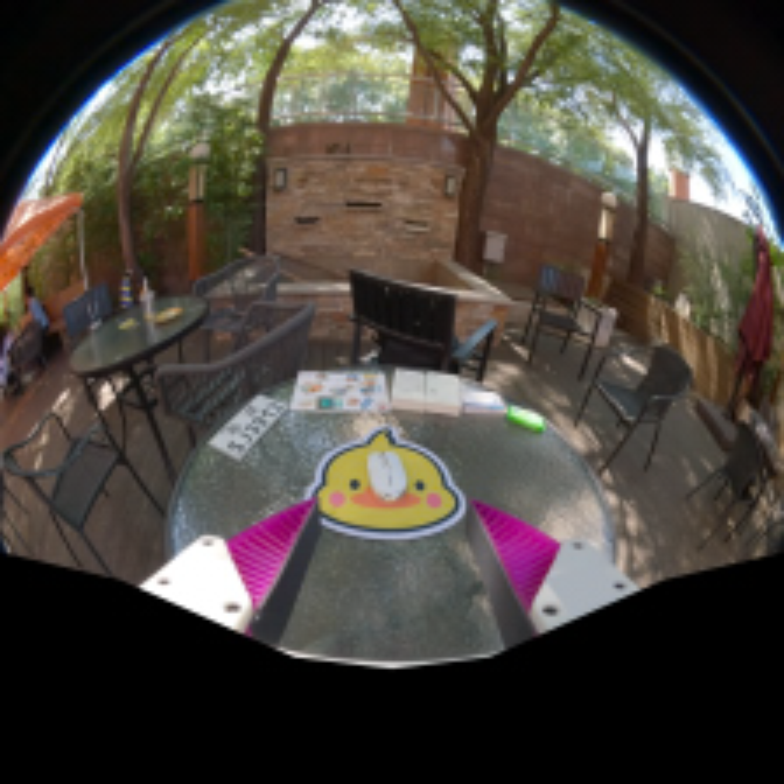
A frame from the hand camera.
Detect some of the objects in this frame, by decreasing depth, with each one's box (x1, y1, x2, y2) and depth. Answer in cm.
- black patio chair: [522, 266, 602, 378], 370.4 cm
- lamp post: [584, 192, 616, 298], 276.4 cm
- lamp post: [189, 140, 210, 284], 200.6 cm
- black patio chair: [350, 270, 497, 382], 115.1 cm
- black patio chair: [158, 304, 315, 444], 99.1 cm
- sticker sheet: [290, 371, 388, 413], 66.5 cm
- open white book: [392, 368, 462, 416], 66.1 cm
- green highlighter: [508, 406, 546, 430], 62.5 cm
- white paper sign: [210, 396, 287, 462], 57.6 cm
- white computer mouse: [368, 452, 406, 500], 46.6 cm
- yellow duck mouse pad: [308, 427, 466, 539], 44.5 cm
- round glass table: [168, 410, 616, 665], 31.7 cm

